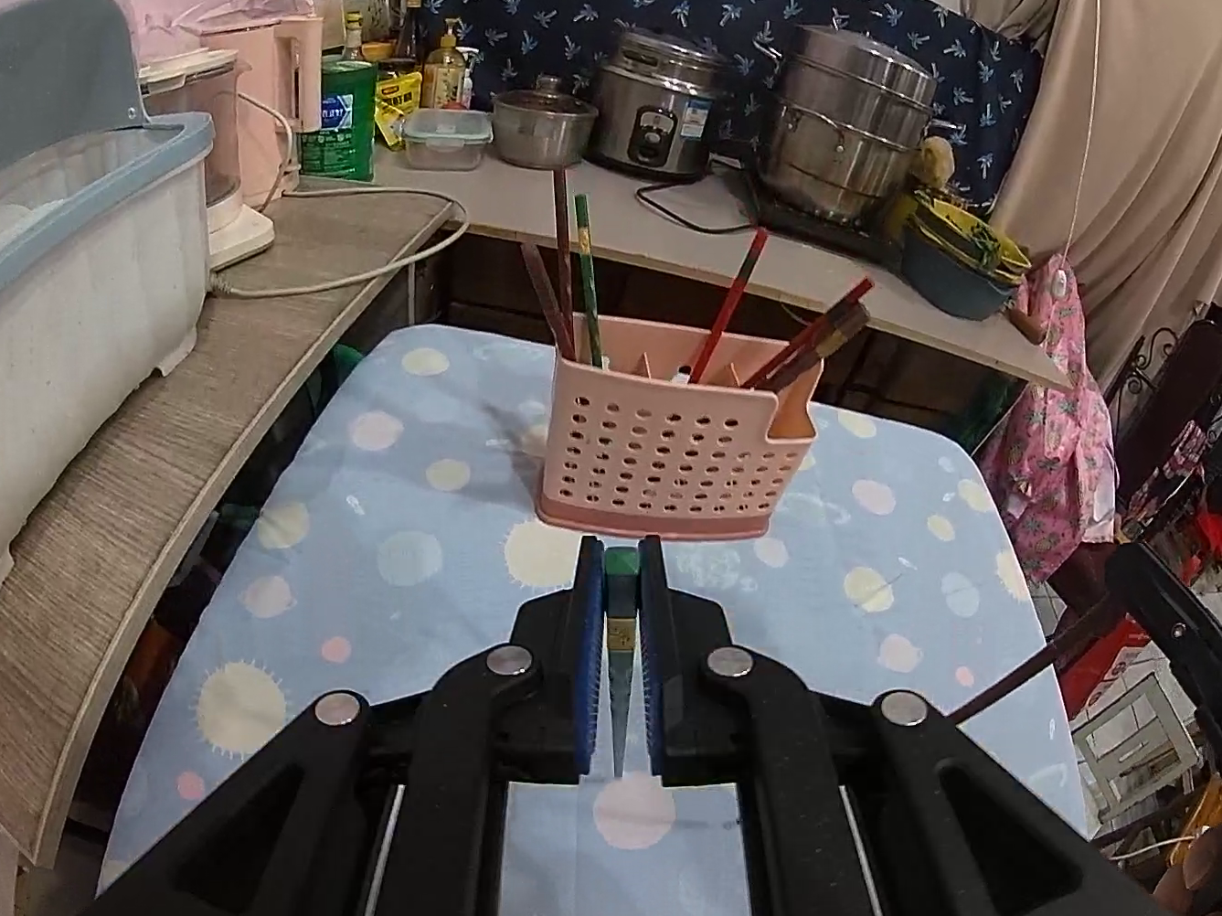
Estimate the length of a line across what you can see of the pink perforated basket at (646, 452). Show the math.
True size ~ 15.8 cm
Edge pixels: (666, 537), (694, 328)
Size in pixels = sqrt((694 - 666)**2 + (537 - 328)**2) = 211 px
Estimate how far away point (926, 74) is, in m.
0.707
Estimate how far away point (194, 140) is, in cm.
26.6
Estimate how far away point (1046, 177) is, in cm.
92.3
